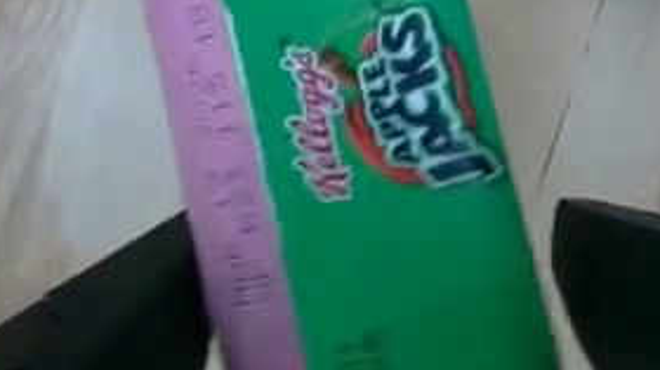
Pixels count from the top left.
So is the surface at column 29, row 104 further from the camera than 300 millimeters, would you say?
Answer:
no
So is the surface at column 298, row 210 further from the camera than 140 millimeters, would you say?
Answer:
no
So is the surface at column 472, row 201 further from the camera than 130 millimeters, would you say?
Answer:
no
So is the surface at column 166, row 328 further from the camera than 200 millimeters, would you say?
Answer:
no
